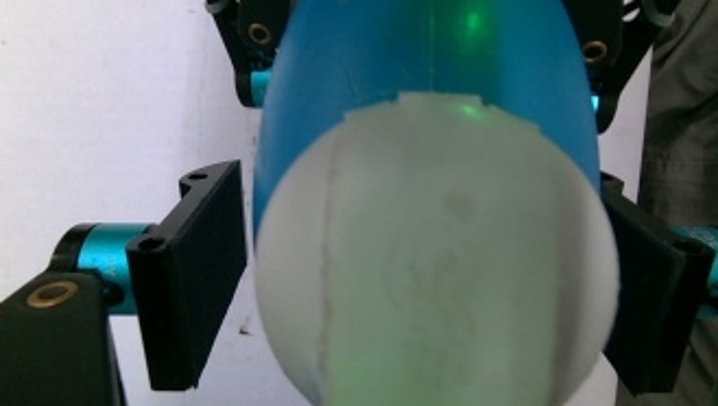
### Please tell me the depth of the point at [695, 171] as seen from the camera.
Along the camera's viewing axis, the point at [695, 171] is 367 mm out.

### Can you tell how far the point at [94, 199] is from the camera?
The distance between the camera and the point at [94, 199] comes out to 334 mm.

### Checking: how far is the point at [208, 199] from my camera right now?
The camera sees the point at [208, 199] at a depth of 115 mm.

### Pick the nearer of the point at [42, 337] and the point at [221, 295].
Of the point at [42, 337] and the point at [221, 295], the one in front from the camera's view is the point at [42, 337].

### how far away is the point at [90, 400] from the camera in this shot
The image puts the point at [90, 400] at a depth of 65 mm.

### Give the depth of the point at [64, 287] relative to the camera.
The point at [64, 287] lies at roughly 88 mm from the camera.

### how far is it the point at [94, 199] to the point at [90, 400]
The segment joining the point at [94, 199] and the point at [90, 400] has a length of 311 mm.

